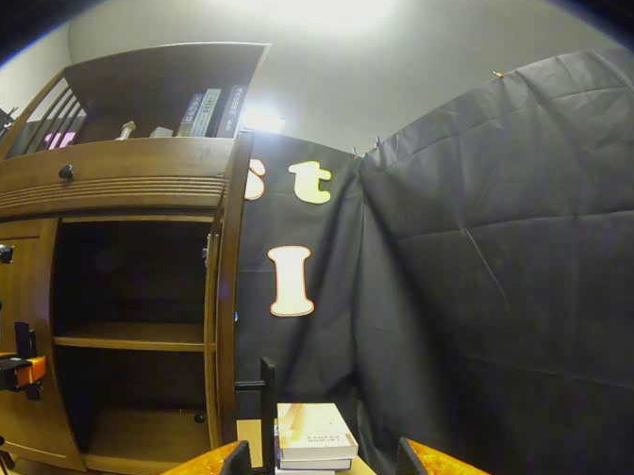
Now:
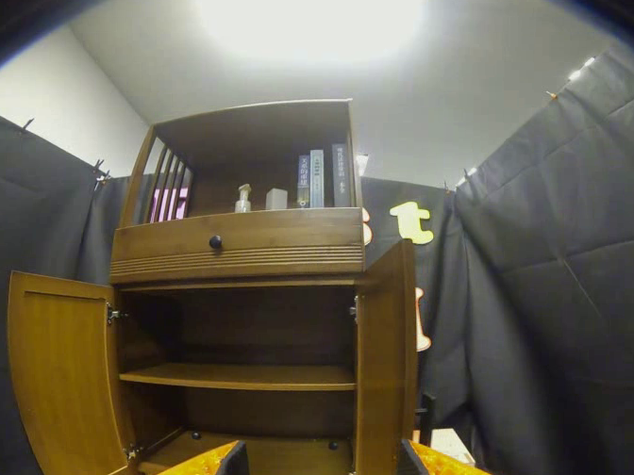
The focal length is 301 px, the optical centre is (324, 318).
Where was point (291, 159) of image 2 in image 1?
[186, 98]
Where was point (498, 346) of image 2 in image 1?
[386, 316]
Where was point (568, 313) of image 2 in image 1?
[468, 285]
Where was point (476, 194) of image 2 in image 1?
[384, 160]
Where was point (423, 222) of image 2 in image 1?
[321, 183]
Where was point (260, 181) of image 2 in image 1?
[150, 122]
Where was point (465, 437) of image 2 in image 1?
[349, 414]
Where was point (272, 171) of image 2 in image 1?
[166, 113]
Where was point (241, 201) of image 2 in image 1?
[122, 139]
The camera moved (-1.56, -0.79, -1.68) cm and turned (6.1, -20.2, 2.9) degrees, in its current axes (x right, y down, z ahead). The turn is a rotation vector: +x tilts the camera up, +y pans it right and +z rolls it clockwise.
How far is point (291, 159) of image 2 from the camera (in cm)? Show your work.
In image 1: (186, 98)
Lens distortion: too large to triangulate
Depth ~ 16.4 cm
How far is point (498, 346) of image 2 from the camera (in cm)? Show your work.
In image 1: (386, 316)
Lens distortion: too large to triangulate
Depth ~ 19.2 cm
